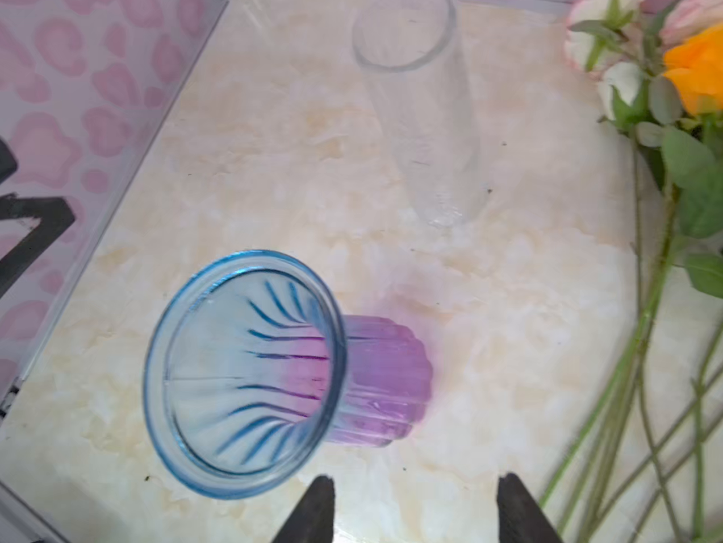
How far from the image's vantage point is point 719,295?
261 mm

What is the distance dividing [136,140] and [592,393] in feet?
2.294

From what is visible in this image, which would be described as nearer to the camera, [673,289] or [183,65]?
[673,289]

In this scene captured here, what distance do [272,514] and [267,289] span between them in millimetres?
279

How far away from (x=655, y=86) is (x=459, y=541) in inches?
15.76

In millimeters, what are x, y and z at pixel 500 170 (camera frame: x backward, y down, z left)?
(-388, -99, -148)

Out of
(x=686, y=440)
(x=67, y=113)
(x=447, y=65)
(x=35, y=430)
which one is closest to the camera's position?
(x=447, y=65)

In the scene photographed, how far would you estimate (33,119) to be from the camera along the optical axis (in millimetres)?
538

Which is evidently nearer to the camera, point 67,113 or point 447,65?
point 447,65

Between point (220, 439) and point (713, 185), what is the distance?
37.6 cm

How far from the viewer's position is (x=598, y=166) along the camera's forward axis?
353 millimetres

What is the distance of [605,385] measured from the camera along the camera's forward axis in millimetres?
302

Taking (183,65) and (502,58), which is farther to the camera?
(183,65)

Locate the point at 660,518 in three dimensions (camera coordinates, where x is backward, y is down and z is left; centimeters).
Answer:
(-26.3, 18.0, -23.2)

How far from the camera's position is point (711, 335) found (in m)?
0.283

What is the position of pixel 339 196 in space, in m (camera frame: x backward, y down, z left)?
(-0.447, -0.080, 0.022)

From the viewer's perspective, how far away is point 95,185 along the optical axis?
24.34 inches

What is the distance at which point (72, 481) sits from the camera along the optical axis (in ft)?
1.527

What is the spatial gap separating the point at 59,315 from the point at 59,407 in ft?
0.372

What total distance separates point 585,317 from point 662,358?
0.223 ft

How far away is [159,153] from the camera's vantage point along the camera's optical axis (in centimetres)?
56.3

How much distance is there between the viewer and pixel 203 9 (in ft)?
2.169

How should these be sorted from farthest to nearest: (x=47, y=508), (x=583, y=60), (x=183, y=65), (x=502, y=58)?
1. (x=183, y=65)
2. (x=47, y=508)
3. (x=502, y=58)
4. (x=583, y=60)
